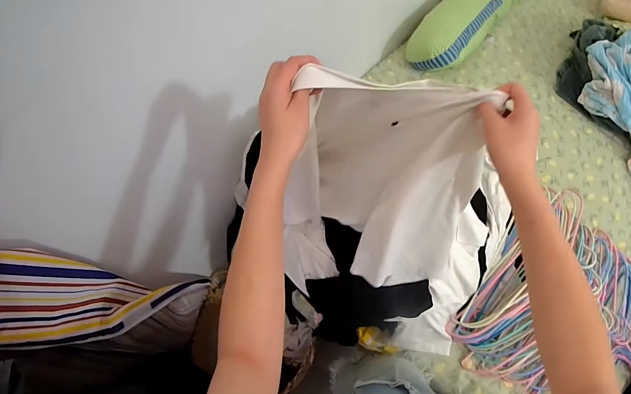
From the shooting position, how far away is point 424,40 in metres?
1.02

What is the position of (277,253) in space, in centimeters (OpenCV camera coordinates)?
(-4.2, 5.8, 37.8)

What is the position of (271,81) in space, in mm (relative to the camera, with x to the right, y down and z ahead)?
(-53, -125, 385)

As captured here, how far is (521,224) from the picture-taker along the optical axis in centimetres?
30.4

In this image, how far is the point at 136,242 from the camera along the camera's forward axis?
715mm

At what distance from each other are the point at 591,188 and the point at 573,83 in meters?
0.38

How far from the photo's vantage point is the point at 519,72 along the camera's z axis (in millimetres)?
1003

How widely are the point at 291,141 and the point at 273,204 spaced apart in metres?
0.07

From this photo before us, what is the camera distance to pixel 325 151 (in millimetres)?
629

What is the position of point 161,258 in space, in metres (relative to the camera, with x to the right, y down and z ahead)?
(-0.376, 0.132, 0.801)

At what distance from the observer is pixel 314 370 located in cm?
128.3

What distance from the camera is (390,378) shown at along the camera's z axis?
0.55 metres

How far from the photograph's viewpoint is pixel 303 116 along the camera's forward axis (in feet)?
1.24

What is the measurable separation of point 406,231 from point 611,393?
345mm

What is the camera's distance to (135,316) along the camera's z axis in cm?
55.2
